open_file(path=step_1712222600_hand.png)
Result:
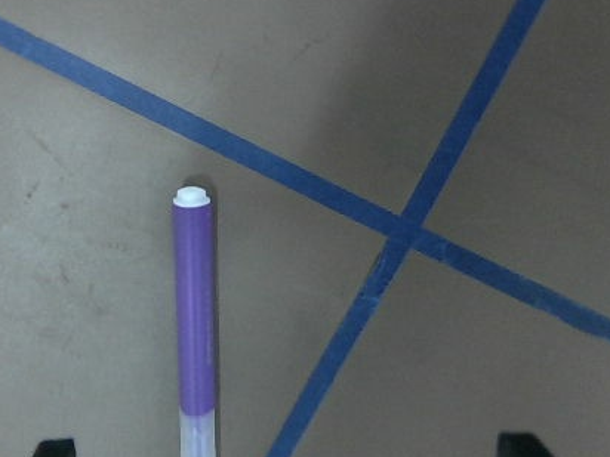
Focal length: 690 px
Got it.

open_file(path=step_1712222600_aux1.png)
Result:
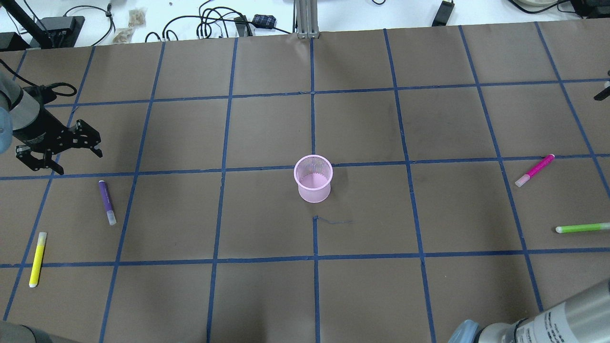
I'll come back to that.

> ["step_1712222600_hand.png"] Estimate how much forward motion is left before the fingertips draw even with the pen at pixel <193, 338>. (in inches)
about 5.0 inches
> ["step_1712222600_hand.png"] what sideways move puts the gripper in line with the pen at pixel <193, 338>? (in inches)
left 1.1 inches
